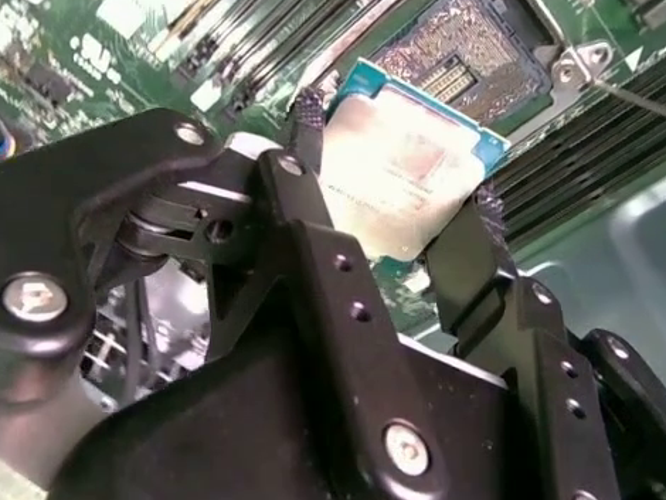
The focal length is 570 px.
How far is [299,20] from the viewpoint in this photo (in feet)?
0.615

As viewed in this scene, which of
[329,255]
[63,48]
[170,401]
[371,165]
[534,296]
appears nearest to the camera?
[170,401]

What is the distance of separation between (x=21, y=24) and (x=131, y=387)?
13.8 centimetres

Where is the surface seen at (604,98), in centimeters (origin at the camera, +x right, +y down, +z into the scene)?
(10.0, -5.6, 20.2)

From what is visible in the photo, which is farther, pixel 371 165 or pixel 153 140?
pixel 371 165

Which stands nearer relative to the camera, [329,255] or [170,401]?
[170,401]

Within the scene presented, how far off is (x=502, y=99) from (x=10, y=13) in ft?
0.582

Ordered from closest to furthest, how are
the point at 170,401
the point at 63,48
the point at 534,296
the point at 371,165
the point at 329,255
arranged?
the point at 170,401, the point at 329,255, the point at 534,296, the point at 371,165, the point at 63,48

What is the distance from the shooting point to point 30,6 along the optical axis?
191 millimetres

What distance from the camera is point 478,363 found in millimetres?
113

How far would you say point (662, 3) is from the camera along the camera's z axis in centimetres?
17.5

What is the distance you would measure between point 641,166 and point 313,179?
166 mm

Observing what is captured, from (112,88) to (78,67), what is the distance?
1.4cm

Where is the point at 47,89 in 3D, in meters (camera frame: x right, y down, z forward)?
(-0.108, -0.061, 0.210)

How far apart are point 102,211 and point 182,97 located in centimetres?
14.2

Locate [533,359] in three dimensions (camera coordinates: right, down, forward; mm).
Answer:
(33, 18, 93)

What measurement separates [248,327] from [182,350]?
23.4cm

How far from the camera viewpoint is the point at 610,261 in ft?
0.723

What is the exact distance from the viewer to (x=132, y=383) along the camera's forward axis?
0.716 ft

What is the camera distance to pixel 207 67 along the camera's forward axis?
19.0 centimetres

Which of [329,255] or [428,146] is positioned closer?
[329,255]

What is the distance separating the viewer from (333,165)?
0.140 metres

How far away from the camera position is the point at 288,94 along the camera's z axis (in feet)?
0.678
